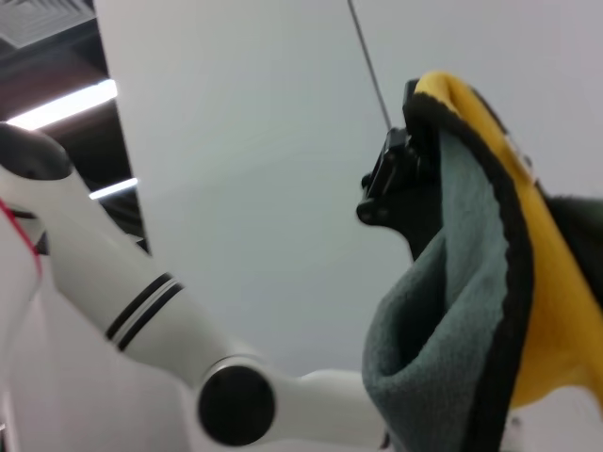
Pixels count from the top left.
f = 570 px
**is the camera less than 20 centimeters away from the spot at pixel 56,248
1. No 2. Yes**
1

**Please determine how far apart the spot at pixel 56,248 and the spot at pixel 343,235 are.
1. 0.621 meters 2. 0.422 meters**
2

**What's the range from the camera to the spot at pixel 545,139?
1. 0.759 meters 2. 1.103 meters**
1

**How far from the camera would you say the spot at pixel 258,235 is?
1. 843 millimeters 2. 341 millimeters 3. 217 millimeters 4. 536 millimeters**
1

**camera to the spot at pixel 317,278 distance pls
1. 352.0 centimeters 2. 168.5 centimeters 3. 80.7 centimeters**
3

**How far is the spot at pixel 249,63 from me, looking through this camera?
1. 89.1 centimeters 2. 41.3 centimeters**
1

